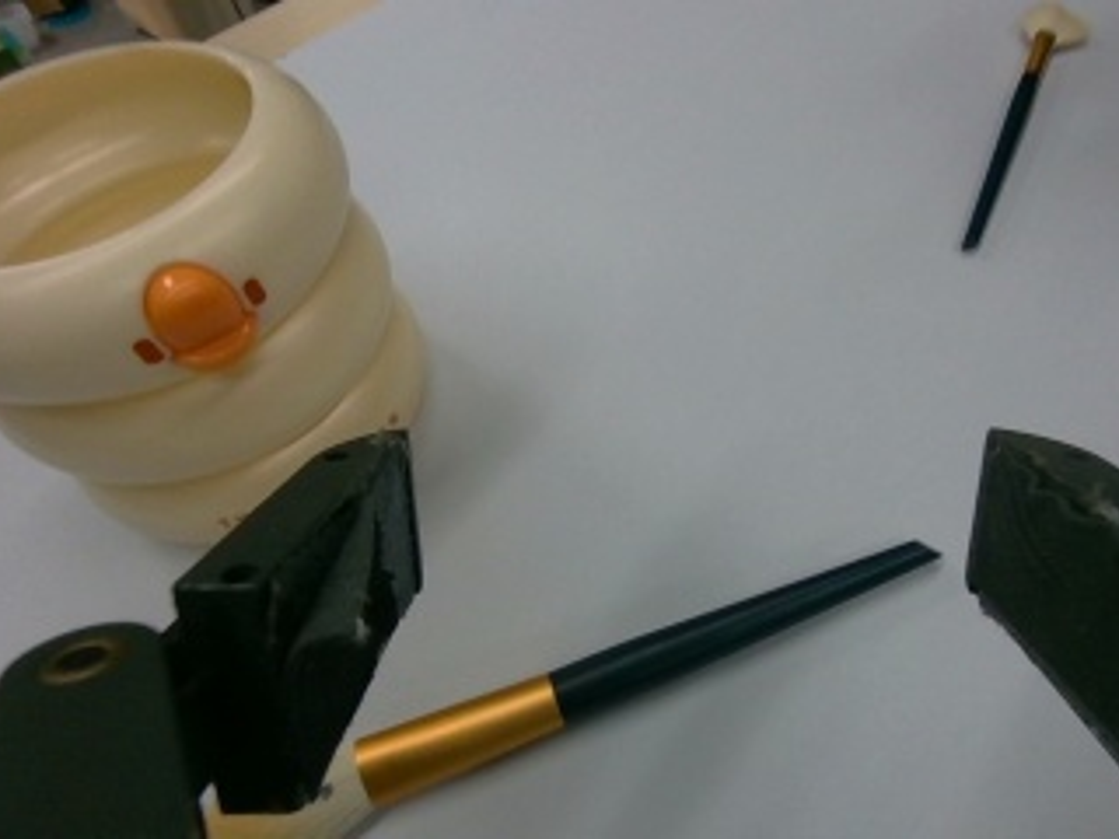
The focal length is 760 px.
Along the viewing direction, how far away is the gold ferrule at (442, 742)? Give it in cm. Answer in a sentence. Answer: The distance between the lens and the gold ferrule at (442, 742) is 16.9 centimeters.
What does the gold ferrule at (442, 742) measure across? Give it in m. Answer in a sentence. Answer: Side to side, the width of the gold ferrule at (442, 742) is about 0.014 meters.
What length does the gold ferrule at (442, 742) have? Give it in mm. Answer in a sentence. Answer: The span of the gold ferrule at (442, 742) along its longest direction is 45 millimeters.
